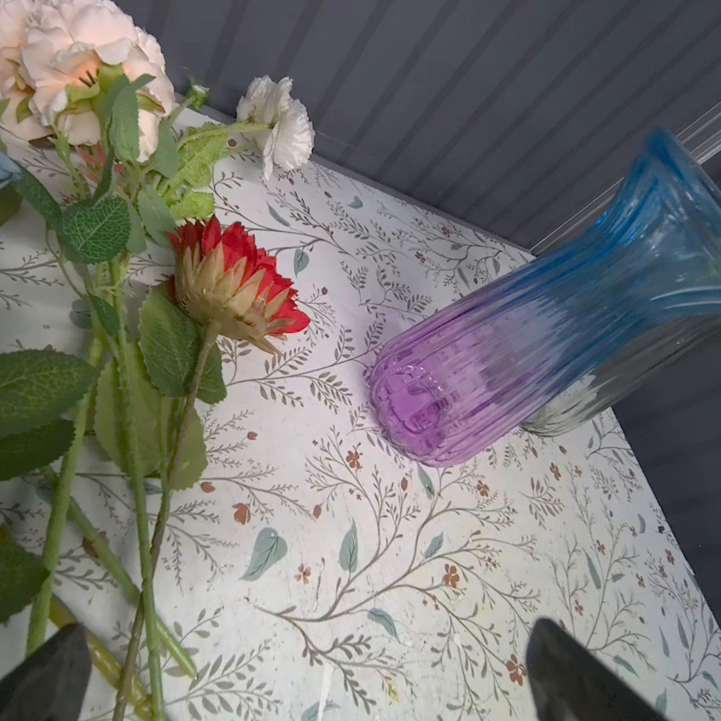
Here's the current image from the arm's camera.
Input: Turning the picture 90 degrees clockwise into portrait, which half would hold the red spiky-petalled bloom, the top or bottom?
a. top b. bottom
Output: a.
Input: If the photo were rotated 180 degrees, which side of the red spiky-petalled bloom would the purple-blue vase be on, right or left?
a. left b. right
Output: a.
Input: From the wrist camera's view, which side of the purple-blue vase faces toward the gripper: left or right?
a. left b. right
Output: a.
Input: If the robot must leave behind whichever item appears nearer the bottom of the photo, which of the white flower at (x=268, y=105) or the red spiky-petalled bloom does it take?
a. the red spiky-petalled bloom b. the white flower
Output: b.
